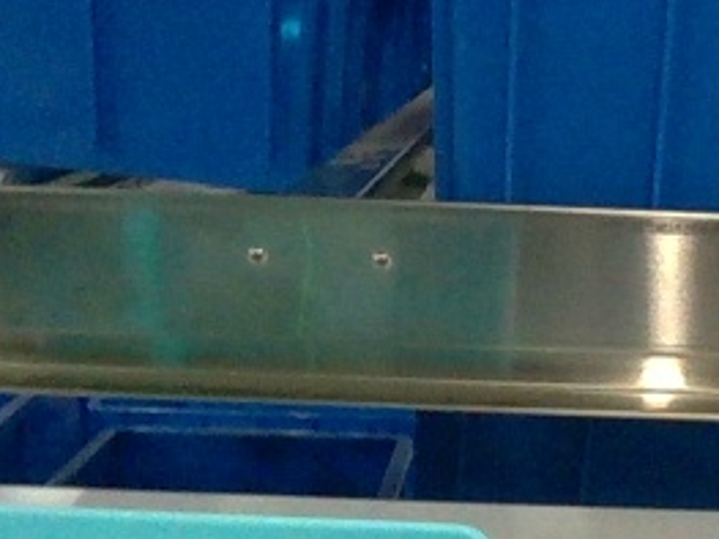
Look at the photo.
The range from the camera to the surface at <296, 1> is 64.0 centimeters.
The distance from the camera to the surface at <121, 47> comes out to 66.6 centimeters.
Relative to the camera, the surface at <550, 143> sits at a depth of 50.4 centimeters.
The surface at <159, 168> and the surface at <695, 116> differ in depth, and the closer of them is the surface at <695, 116>.
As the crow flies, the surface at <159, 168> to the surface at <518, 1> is 27.9 centimeters.
